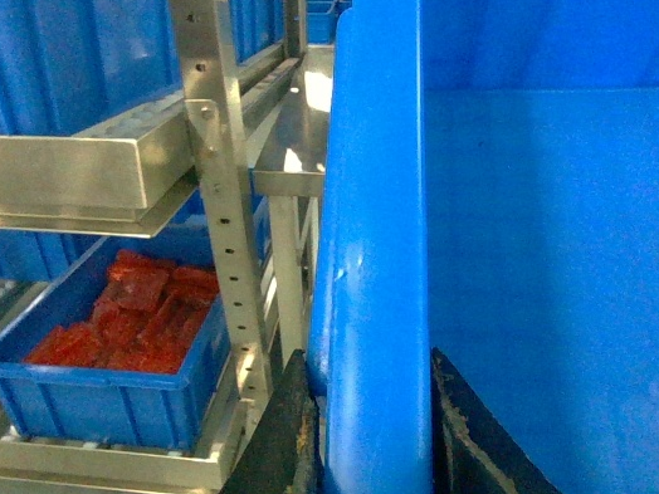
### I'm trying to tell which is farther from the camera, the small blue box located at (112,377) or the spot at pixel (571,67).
As for the small blue box located at (112,377) and the spot at pixel (571,67), the farther away is the small blue box located at (112,377).

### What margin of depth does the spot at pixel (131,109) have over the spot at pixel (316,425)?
Seen from the camera, the spot at pixel (131,109) lies further off than the spot at pixel (316,425) by about 51.9 centimeters.

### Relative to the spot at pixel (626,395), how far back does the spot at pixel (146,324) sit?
Relative to the camera, the spot at pixel (146,324) is deeper than the spot at pixel (626,395) by 76.9 centimeters.

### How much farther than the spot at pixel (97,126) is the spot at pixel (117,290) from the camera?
From the viewpoint, the spot at pixel (117,290) is farther than the spot at pixel (97,126) by approximately 53.1 centimeters.

